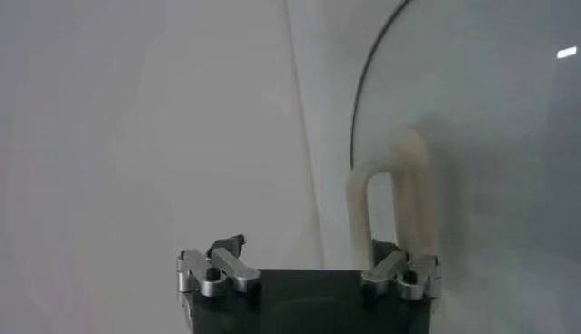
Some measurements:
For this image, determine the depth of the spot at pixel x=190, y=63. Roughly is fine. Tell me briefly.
Somewhere near 0.46 meters.
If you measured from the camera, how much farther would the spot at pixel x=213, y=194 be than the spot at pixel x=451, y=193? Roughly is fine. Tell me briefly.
Close to 0.28 meters.
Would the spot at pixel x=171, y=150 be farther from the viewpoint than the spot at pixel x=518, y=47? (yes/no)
yes
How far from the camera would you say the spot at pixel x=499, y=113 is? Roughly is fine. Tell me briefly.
Somewhere near 0.15 meters.
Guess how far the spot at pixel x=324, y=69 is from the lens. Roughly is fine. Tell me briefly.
Its depth is about 0.36 meters.
